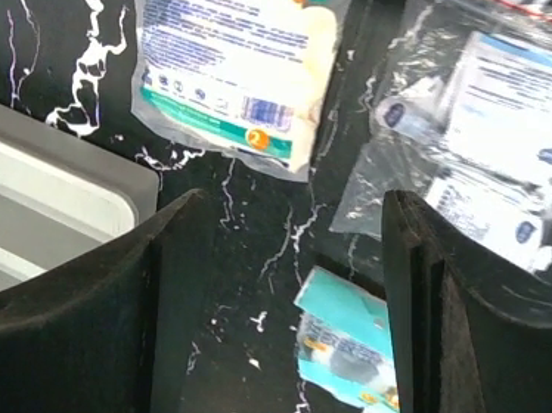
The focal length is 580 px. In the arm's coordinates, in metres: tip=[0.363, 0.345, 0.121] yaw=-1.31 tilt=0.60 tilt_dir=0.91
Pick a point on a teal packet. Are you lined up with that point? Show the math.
Teal packet: pixel (349, 342)
Going straight down, the gripper lands at: (395, 81)
Offset right in the picture ≈ -0.012 m
Offset up in the picture ≈ -0.135 m
Picture right, in the arm's axes = (cos(yaw), sin(yaw)) = (cos(-1.31), sin(-1.31)) = (0.258, -0.966)
Picture up, in the arm's axes = (-sin(yaw), cos(yaw)) = (0.966, 0.258)
Move = offset right × picture right + offset up × picture up = -0.012 × (0.258, -0.966) + (-0.135) × (0.966, 0.258) = (-0.134, -0.023) m
New position = tip + move = (0.363, 0.345) + (-0.134, -0.023) = (0.229, 0.322) m
Distance to move = √((-0.134)² + (-0.023)²) = 0.136 m
Lined up (within 0.02 m)? 0.136 ≥ 0.02, so no
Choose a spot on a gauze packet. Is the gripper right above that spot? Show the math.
Gauze packet: pixel (241, 3)
Going straight down, the gripper lands at: (395, 81)
Offset right in the picture ≈ -0.064 m
Offset up in the picture ≈ 0.027 m
Picture right, in the arm's axes = (cos(yaw), sin(yaw)) = (cos(-1.31), sin(-1.31)) = (0.258, -0.966)
Picture up, in the arm's axes = (-sin(yaw), cos(yaw)) = (0.966, 0.258)
Move = offset right × picture right + offset up × picture up = -0.064 × (0.258, -0.966) + 0.027 × (0.966, 0.258) = (0.010, 0.069) m
New position = tip + move = (0.363, 0.345) + (0.010, 0.069) = (0.373, 0.414) m
Distance to move = √(0.010² + 0.069²) = 0.070 m
Lined up (within 0.02 m)? 0.070 ≥ 0.02, so no
